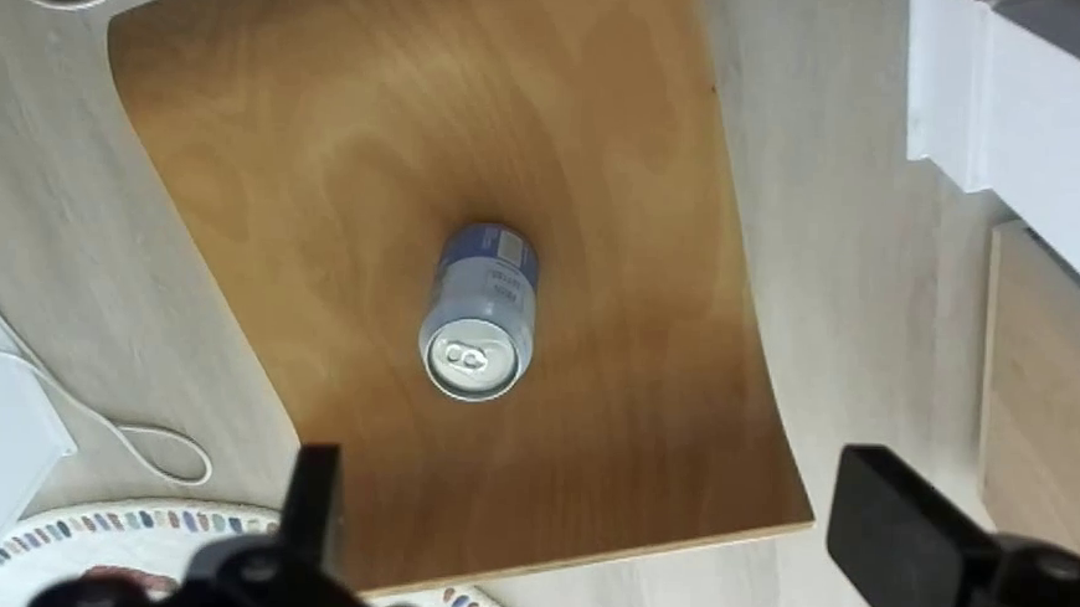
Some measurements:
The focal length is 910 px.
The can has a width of 66 mm.
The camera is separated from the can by 538 mm.
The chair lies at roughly 676 mm from the camera.
